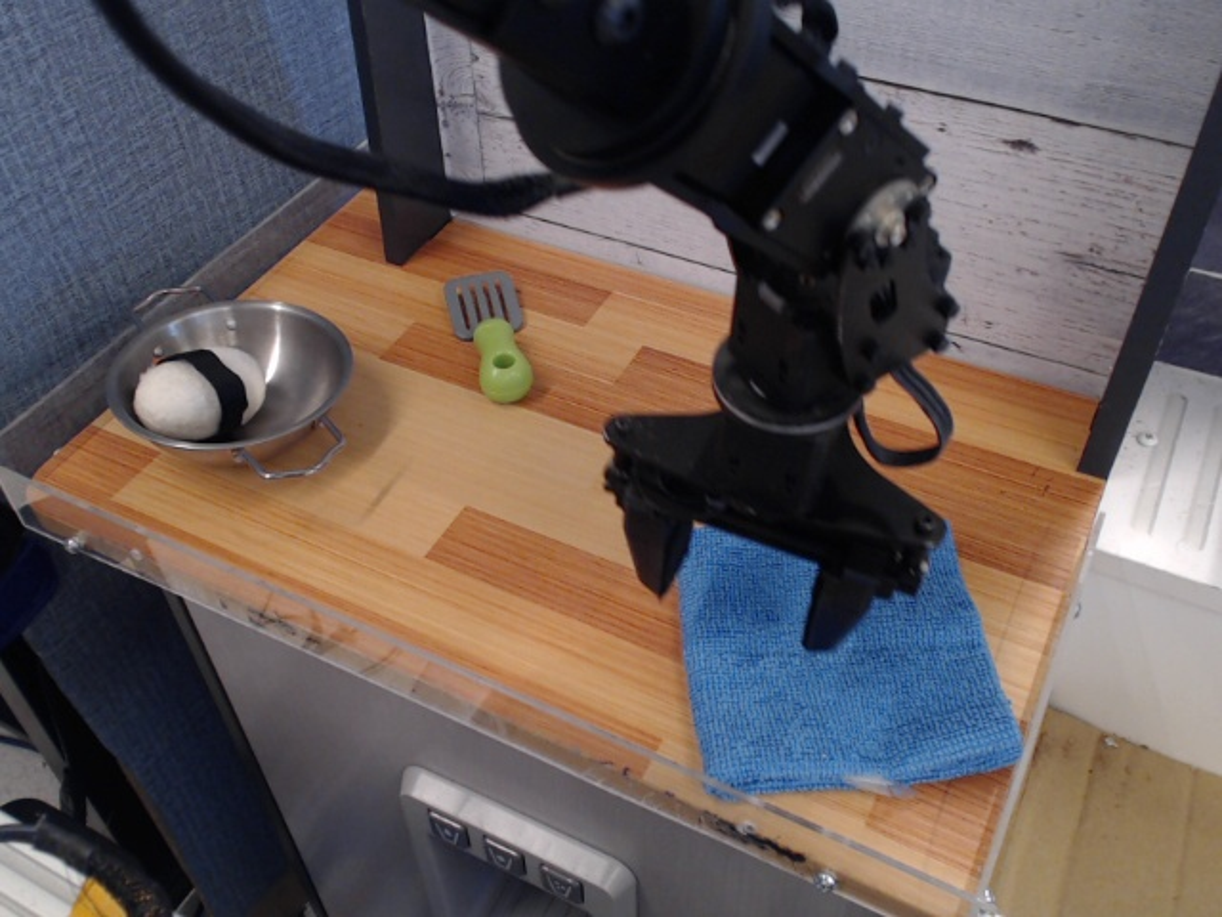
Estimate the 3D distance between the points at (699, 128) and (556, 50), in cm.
2.8
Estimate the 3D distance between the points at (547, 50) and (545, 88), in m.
0.025
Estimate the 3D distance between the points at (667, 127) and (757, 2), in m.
0.023
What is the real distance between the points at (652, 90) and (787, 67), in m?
0.040
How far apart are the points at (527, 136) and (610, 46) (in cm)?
3.1
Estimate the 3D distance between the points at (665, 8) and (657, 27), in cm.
0.3
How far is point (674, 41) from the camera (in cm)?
17.6
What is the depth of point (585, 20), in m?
0.167
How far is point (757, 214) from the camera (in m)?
0.223
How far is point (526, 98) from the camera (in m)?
0.193
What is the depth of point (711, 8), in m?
0.175
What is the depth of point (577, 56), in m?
0.170
